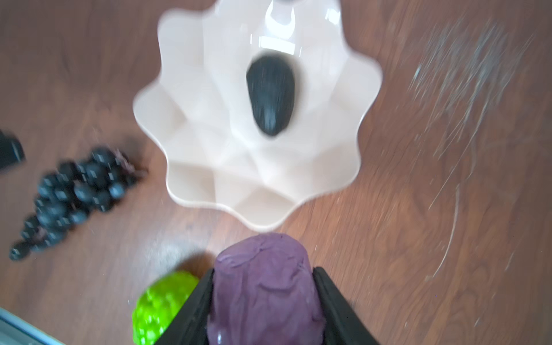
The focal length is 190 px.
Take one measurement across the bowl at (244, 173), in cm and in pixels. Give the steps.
Physical span ≈ 23.3 cm
Edges: (155, 79), (357, 131)
Span in pixels = sqrt((357 - 155)^2 + (131 - 79)^2) = 209 px
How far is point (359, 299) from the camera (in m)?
0.244
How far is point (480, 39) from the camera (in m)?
0.257
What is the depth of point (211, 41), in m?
0.237
